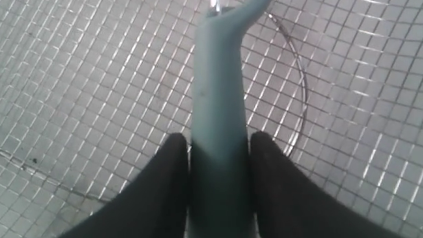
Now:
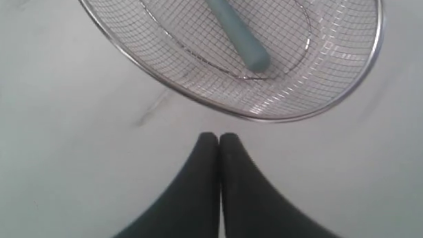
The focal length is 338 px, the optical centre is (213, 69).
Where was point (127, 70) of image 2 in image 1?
out of view
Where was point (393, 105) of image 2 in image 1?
out of view
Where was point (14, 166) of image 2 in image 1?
out of view
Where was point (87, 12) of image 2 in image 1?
out of view
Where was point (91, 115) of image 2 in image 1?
out of view
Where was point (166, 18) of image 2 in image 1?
out of view
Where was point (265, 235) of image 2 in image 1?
on the gripper
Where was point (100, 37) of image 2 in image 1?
out of view
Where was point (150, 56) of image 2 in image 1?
out of view
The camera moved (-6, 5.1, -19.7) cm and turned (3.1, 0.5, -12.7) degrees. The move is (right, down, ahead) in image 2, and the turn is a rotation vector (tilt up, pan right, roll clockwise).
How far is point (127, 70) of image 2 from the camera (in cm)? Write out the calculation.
In image 1: out of view, so can't triangulate
Depth by eye ≈ 34.7 cm
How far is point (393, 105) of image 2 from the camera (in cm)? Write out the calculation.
In image 1: out of view, so can't triangulate
Depth by eye ≈ 34.2 cm
